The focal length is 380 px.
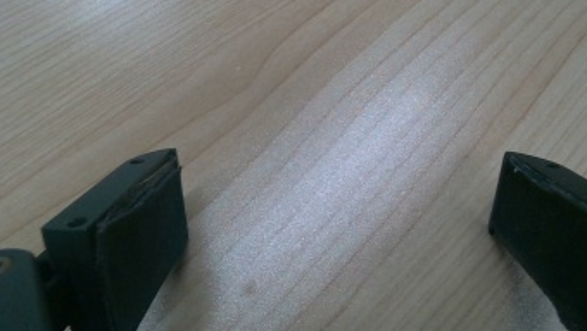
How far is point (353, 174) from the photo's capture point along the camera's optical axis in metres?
0.109

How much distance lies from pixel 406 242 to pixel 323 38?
75 millimetres

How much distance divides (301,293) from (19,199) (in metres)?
0.083

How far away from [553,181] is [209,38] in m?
0.111

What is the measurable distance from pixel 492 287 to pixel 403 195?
0.033 m

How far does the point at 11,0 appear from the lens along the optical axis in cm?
14.2

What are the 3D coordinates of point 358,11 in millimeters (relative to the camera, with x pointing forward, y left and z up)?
(137, -24, 56)

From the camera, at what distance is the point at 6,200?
0.108 meters

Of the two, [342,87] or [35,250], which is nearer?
[35,250]

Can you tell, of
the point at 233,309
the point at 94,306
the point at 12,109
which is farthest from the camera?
the point at 12,109

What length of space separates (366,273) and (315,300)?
0.015 meters

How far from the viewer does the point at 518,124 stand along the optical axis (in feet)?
0.376

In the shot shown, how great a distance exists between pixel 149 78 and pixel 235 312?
0.261 ft

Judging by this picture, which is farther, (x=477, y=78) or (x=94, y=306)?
(x=477, y=78)

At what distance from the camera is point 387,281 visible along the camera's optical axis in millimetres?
95

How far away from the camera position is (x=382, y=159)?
0.111 m

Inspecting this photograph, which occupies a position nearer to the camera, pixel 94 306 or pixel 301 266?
pixel 94 306

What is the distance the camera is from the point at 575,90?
12.0 cm

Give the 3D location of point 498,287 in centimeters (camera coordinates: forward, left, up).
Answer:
(9.4, -5.4, -3.2)

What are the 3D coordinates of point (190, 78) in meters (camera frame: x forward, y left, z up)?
(0.125, 0.033, 0.028)

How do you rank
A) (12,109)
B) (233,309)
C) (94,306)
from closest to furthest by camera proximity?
(94,306) → (233,309) → (12,109)

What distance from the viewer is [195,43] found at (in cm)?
13.2

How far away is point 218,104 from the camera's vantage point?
12.1 centimetres
